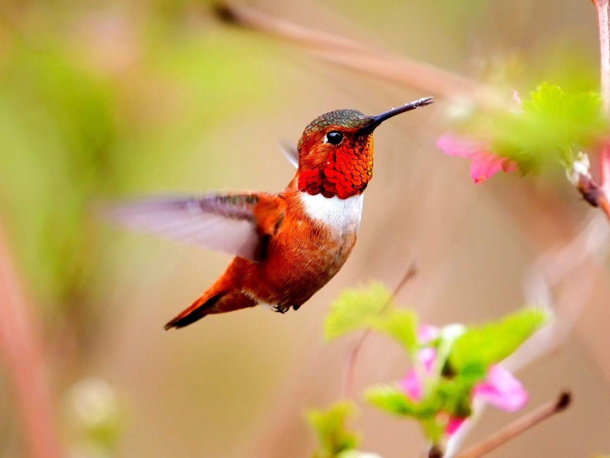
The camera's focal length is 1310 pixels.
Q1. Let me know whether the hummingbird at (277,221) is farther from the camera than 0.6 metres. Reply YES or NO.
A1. NO.

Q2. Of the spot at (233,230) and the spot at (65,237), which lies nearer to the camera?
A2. The spot at (233,230).

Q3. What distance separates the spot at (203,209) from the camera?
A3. 0.288 metres.

